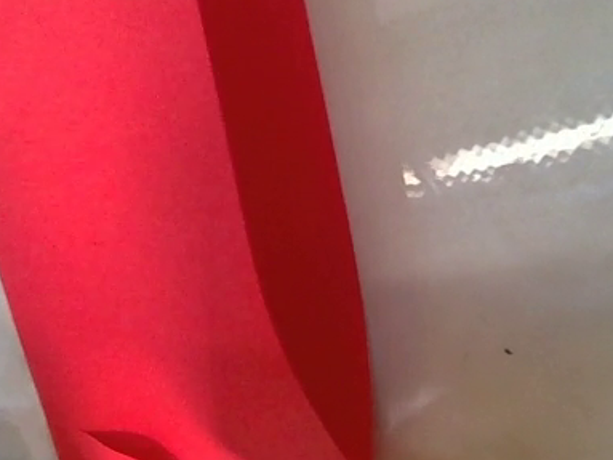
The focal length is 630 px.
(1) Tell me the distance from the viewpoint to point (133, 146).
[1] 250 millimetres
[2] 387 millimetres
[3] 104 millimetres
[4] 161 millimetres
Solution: [3] 104 millimetres
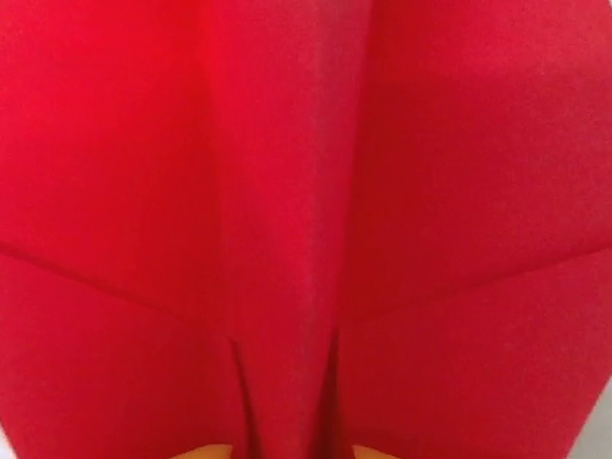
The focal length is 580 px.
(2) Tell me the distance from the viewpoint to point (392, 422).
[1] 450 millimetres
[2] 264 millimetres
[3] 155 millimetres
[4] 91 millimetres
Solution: [4] 91 millimetres
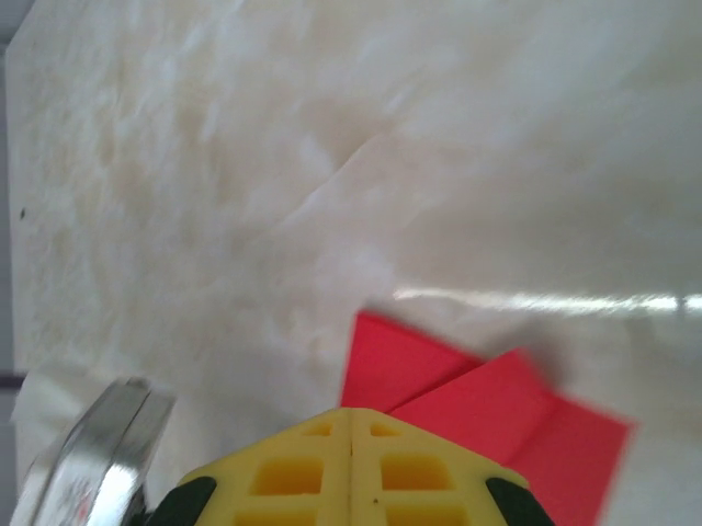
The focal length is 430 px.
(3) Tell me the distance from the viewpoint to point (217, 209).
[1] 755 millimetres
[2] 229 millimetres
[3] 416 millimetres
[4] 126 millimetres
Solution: [2] 229 millimetres
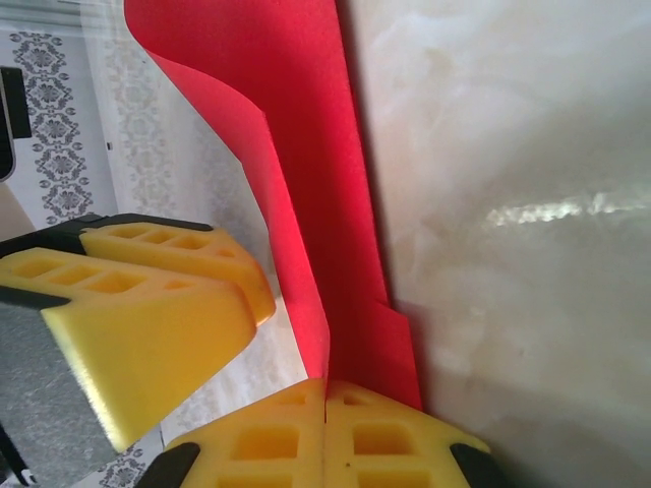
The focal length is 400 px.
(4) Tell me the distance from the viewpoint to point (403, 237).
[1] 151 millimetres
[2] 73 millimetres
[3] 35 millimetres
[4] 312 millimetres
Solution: [2] 73 millimetres
